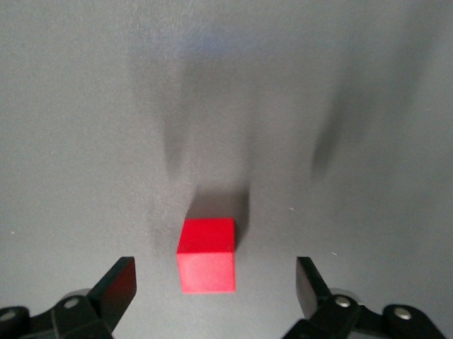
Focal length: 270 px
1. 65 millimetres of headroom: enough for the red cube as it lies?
Yes.
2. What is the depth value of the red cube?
164 millimetres.
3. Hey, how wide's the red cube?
34 millimetres.
